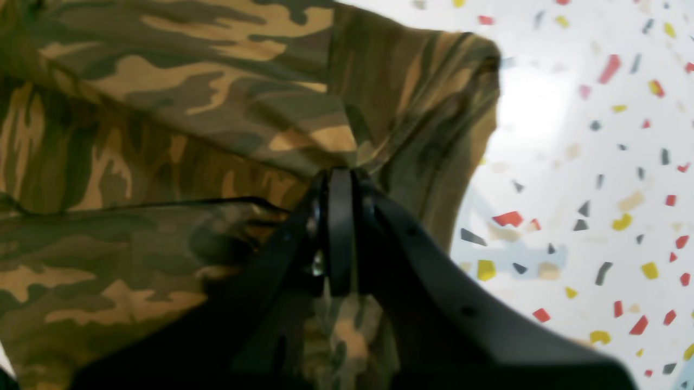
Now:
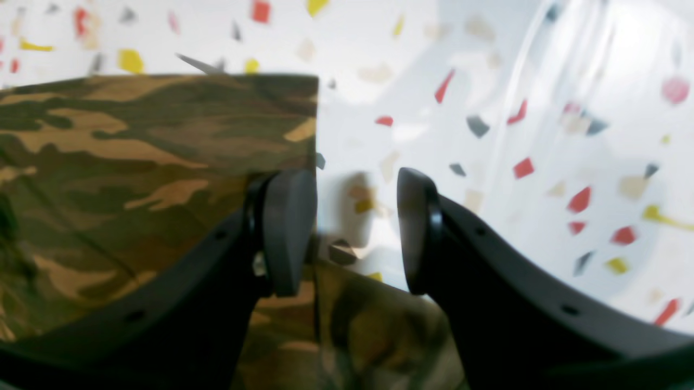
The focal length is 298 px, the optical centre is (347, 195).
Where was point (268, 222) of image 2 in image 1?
on the gripper
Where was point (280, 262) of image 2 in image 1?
on the gripper
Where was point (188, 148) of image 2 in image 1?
out of view
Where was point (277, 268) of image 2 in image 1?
on the gripper
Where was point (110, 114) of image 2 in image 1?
out of view
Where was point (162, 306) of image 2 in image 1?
on the gripper
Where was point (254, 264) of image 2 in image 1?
on the gripper
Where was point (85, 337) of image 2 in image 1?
on the gripper
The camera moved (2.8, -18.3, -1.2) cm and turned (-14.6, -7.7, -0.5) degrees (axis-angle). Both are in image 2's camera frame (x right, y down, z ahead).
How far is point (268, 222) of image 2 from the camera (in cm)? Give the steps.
In image 1: it moves with the camera, so can't triangulate
Depth ≈ 8.1 cm
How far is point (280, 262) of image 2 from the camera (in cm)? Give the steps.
In image 1: it moves with the camera, so can't triangulate
Depth ≈ 8.3 cm
